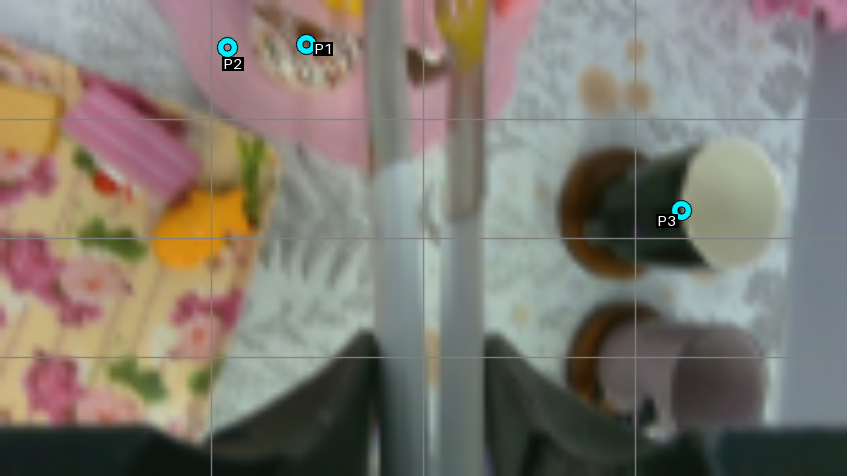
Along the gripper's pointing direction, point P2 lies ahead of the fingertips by 23.1 cm.
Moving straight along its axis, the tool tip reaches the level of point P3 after 14.2 cm.
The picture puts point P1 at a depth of 30.2 cm.
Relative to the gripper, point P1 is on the left.
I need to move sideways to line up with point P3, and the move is 14.6 cm to the right.
